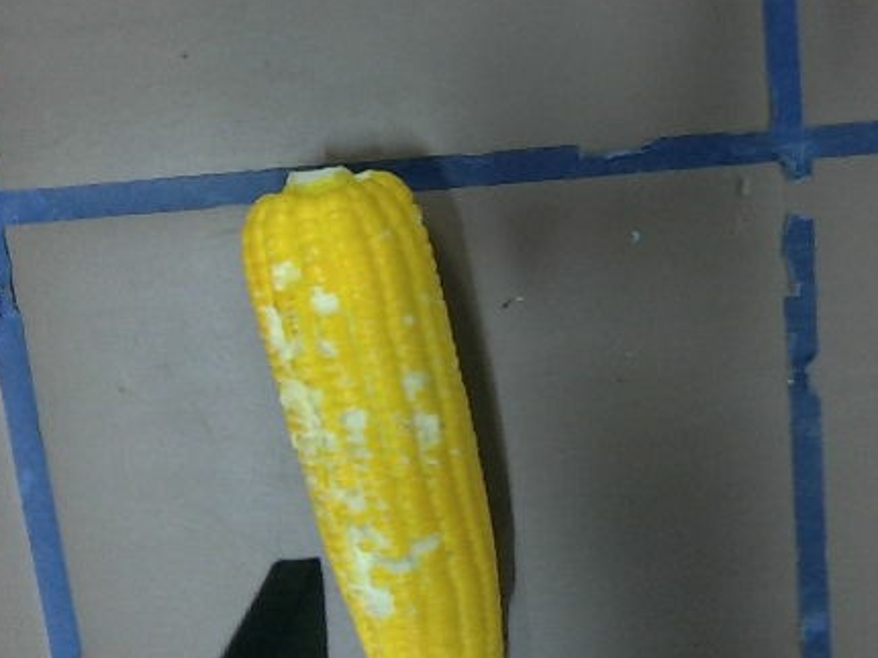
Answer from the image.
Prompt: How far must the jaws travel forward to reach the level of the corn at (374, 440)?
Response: roughly 3 in

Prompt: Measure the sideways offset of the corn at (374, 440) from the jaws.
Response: left by 2 in

